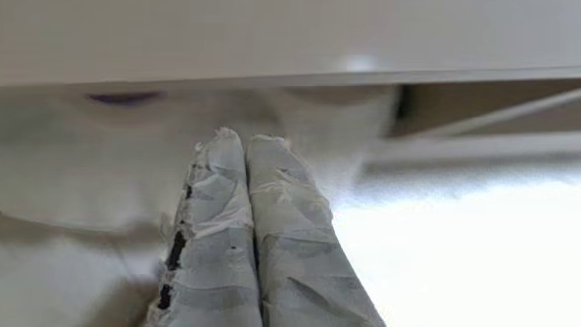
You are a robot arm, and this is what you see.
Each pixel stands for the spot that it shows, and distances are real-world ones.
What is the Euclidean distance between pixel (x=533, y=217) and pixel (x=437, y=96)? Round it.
0.77 m
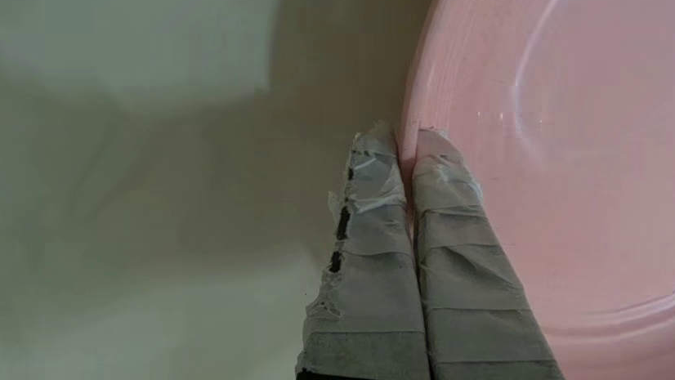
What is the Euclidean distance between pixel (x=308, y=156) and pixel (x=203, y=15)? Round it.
0.05 m
